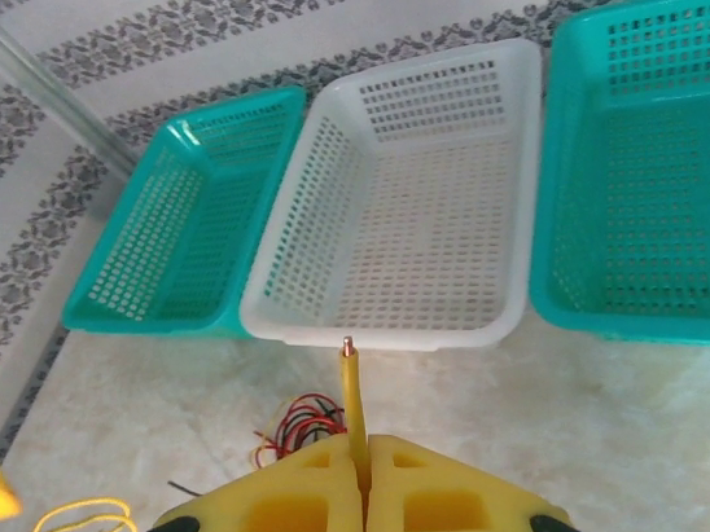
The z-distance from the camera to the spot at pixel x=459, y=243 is 0.542 m.
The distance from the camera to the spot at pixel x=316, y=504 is 0.070 m.
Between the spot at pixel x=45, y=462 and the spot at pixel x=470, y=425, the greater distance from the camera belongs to the spot at pixel x=45, y=462.
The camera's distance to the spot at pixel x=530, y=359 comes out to 0.453 m.
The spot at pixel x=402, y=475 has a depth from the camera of 0.074 m.
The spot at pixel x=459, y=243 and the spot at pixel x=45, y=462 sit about 0.582 m from each other.
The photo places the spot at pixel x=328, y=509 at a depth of 0.067 m.
